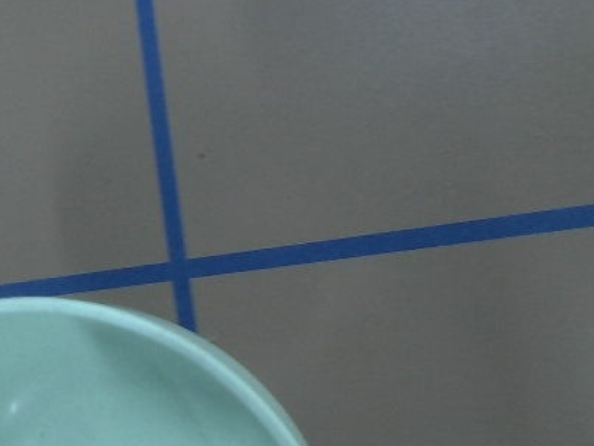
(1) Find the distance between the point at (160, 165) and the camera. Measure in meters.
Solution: 0.355 m.
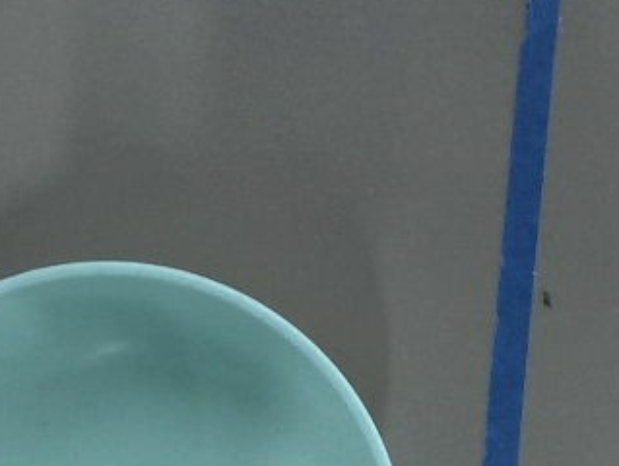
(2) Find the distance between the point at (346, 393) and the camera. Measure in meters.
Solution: 0.201 m.
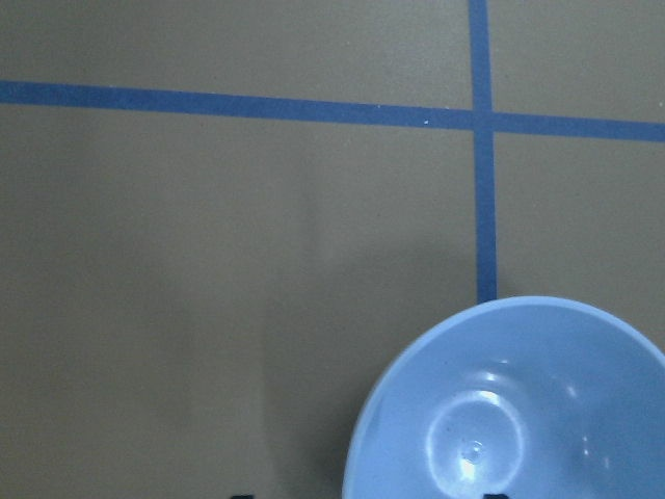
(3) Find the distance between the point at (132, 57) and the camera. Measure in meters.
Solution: 0.213 m.
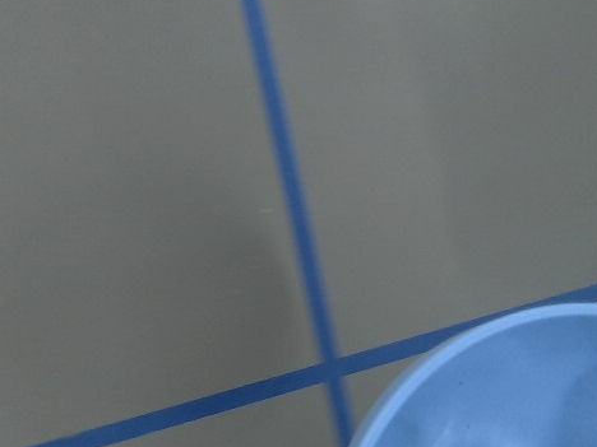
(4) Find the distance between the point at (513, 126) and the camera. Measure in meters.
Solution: 0.328 m.
